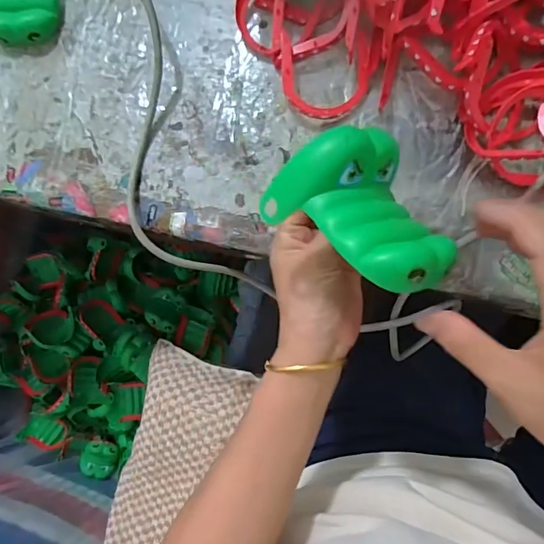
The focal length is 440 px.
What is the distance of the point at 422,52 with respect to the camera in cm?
36.9

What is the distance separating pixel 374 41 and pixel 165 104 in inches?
7.57

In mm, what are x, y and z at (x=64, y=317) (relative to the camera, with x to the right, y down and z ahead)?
(-399, 91, 842)

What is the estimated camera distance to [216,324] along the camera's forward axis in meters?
0.87

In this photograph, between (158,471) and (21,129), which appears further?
(158,471)

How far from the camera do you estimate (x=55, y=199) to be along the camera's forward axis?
0.43m

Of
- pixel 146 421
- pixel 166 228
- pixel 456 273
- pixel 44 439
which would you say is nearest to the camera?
pixel 456 273

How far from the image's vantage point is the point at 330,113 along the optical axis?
1.293 feet

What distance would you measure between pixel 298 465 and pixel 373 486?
90 millimetres

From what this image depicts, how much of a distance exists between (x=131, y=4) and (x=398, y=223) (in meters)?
0.36

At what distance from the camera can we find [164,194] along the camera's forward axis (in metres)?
0.41

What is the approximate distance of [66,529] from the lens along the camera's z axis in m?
0.77

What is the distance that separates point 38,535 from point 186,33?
80.1 cm

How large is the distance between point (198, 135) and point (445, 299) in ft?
0.91

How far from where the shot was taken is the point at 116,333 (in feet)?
2.85

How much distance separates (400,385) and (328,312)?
0.22 meters

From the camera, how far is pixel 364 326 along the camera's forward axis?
405 millimetres

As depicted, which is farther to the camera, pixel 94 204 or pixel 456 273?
pixel 94 204

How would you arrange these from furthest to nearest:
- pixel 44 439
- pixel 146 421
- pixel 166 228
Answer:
pixel 44 439
pixel 146 421
pixel 166 228

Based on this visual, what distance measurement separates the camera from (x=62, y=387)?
2.922ft

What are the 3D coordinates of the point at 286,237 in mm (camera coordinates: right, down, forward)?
(11, -24, 316)

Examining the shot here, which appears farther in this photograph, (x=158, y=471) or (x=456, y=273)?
(x=158, y=471)

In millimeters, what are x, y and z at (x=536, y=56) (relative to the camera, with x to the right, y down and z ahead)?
(217, -175, 374)
